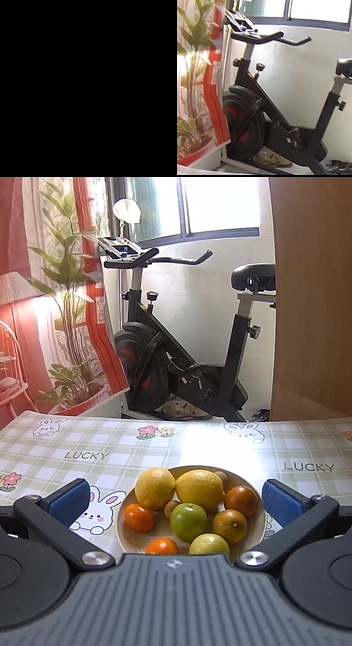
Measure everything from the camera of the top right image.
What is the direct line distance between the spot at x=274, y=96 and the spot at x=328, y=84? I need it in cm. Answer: Roughly 39.1 cm.
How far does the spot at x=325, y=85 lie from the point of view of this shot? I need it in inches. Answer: Roughly 53.7 in.
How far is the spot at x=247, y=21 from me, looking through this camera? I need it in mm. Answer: Roughly 1342 mm.
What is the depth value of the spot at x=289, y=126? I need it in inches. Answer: Roughly 42.6 in.
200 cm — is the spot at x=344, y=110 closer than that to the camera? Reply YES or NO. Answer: YES.
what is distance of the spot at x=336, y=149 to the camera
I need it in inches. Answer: Roughly 53.2 in.
